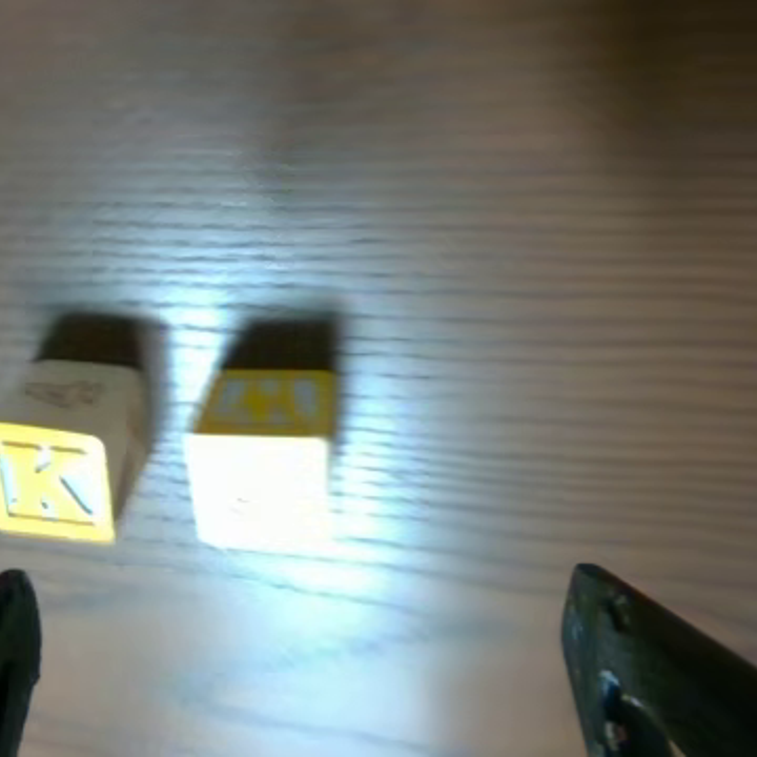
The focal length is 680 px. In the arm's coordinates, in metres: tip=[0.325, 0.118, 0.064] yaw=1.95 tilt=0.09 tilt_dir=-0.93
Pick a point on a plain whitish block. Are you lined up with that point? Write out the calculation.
Plain whitish block: at (259, 440)
Spot straight below the gripper: (311, 440)
Gap right in the picture: about -0.011 m
Gap up in the picture: about 0.000 m
Picture right, in the arm's axes = (cos(yaw), sin(yaw)) = (cos(1.95), sin(1.95)) = (-0.370, 0.929)
Picture up, in the arm's axes = (-sin(yaw), cos(yaw)) = (-0.929, -0.370)
Move = gap right * picture right + gap up * picture up = -0.011 * (-0.370, 0.929) + 0.000 * (-0.929, -0.370) = (0.004, -0.010) m
New position = tip + move = (0.325, 0.118) + (0.004, -0.010) = (0.329, 0.108) m
Distance to move = sqrt(0.004^2 + (-0.010)^2) = 0.011 m
Lined up (within 0.02 m)? 0.011 < 0.02, so yes
